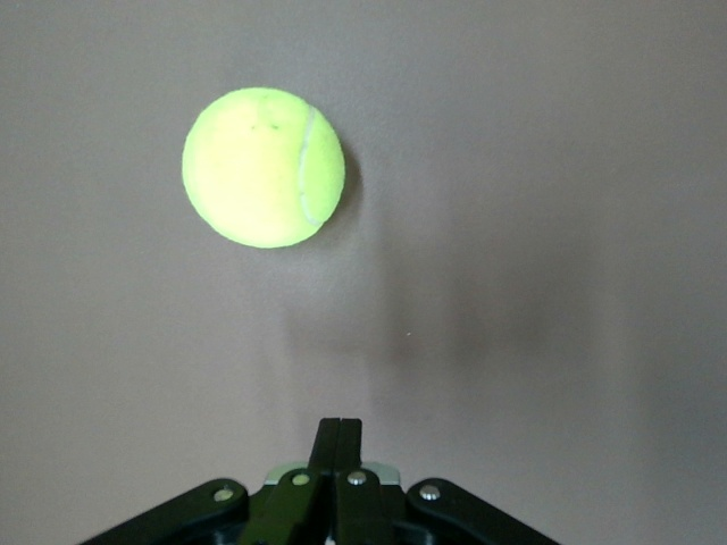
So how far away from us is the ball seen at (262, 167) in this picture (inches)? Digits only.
6.6
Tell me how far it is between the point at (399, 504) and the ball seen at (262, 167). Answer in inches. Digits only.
4.9
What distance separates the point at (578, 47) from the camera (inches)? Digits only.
8.1
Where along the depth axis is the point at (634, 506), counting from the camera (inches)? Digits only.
9.4
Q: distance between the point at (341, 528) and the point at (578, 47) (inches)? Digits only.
8.8
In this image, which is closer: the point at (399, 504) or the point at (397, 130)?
point at (399, 504)
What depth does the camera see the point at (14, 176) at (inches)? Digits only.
9.1
